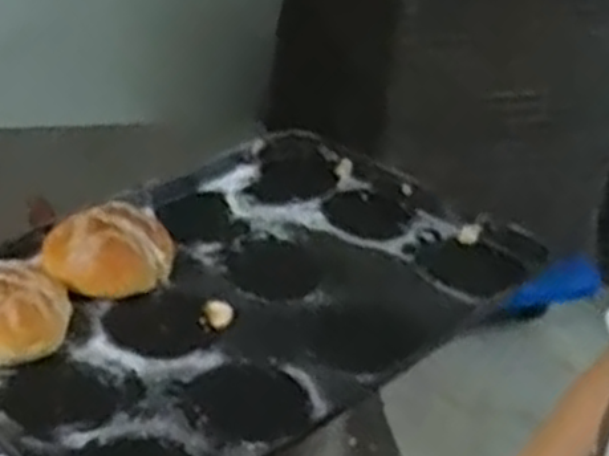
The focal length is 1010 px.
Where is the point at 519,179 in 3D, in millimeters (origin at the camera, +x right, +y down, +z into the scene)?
(477, -107, 2292)

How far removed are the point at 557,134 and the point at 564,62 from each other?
0.172 metres

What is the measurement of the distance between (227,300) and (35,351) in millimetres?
223

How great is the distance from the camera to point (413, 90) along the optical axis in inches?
89.73

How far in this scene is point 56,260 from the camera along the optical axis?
3.252 ft

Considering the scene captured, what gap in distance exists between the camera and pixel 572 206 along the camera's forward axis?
7.853 ft

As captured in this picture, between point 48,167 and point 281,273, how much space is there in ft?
2.340

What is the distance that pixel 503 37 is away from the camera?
214.7 centimetres

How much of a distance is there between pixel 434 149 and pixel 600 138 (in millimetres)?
388

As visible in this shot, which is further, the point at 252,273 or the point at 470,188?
the point at 470,188

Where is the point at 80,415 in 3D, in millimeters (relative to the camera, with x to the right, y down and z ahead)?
(-190, 159, 841)

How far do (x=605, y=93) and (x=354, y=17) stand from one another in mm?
601

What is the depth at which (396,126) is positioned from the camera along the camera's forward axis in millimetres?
2286

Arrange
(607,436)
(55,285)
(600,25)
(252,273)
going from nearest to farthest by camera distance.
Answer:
1. (607,436)
2. (55,285)
3. (252,273)
4. (600,25)

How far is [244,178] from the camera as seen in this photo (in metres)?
1.255

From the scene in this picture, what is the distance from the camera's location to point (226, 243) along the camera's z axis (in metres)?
1.107

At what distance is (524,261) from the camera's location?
3.617 ft

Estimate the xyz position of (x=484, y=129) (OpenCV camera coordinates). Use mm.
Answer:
(385, -211, 2205)

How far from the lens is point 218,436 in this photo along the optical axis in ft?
2.843

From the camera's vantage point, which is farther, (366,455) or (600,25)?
(600,25)

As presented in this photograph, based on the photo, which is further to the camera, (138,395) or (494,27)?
(494,27)

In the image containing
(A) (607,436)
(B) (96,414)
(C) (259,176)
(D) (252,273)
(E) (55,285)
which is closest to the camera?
(A) (607,436)

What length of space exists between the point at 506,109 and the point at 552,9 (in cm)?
22.7
